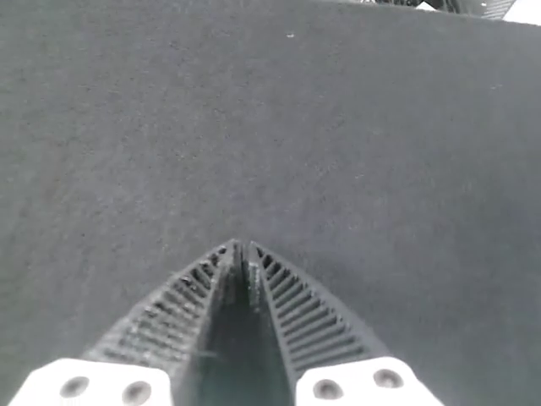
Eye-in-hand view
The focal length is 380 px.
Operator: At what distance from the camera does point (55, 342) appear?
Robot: 11.8 cm
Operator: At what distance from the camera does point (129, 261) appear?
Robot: 12.8 cm
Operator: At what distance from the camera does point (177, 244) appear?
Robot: 13.1 cm
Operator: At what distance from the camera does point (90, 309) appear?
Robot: 12.2 cm
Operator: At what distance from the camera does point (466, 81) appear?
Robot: 16.4 cm
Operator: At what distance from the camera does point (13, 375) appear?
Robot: 11.5 cm
